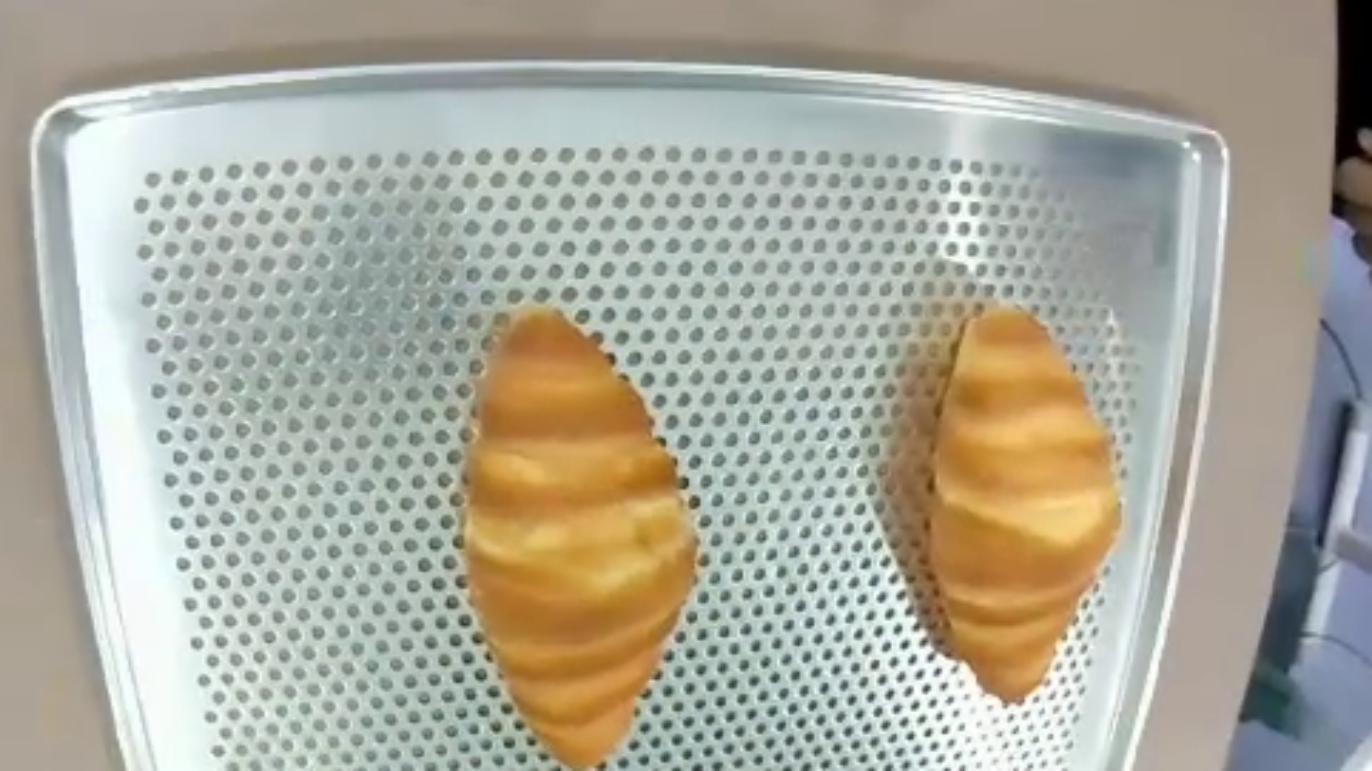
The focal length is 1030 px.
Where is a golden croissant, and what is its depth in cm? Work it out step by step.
Location: (579, 541)
Edge pixels: (465, 540), (693, 540)
Apparent size = 693 - 465 = 228 px
Actual size: about 6.6 cm
Distance = focal length * actual size / apparent size = 1030 * 6.6 / 228 = 29.8 cm
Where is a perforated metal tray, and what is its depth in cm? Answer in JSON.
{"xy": [283, 257], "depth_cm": 28.5}
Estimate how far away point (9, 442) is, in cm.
28.7
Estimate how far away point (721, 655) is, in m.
0.360
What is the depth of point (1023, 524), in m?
0.312
